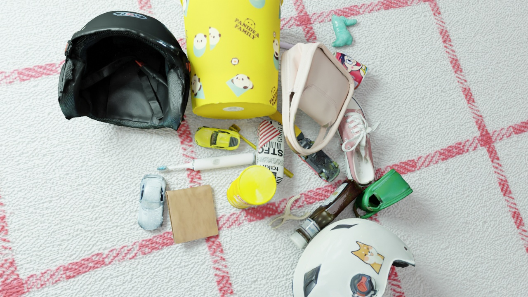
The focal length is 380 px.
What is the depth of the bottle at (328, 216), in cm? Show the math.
Edges: (295, 244), (356, 183)
True size across the view ~ 19.8 cm
Size in pixels = sqrt((356 - 295)**2 + (244 - 183)**2) = 86 px
Depth = focal length * true size / size in pixels = 380 * 19.8 / 86 = 87.5 cm
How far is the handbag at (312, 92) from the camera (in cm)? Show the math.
Edges: (312, 42), (316, 152)
True size across the view ~ 24.6 cm
Size in pixels = sqrt((316 - 312)**2 + (152 - 42)**2) = 110 px
Depth = focal length * true size / size in pixels = 380 * 24.6 / 110 = 85.0 cm
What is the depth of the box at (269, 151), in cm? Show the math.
Edges: (277, 121), (277, 183)
True size across the view ~ 14.3 cm
Size in pixels = 183 - 121 = 62 px
Depth = focal length * true size / size in pixels = 380 * 14.3 / 62 = 87.6 cm
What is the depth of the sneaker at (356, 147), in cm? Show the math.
Edges: (355, 99), (349, 179)
True size across the view ~ 19.3 cm
Size in pixels = sqrt((355 - 349)**2 + (179 - 99)**2) = 80 px
Depth = focal length * true size / size in pixels = 380 * 19.3 / 80 = 91.7 cm
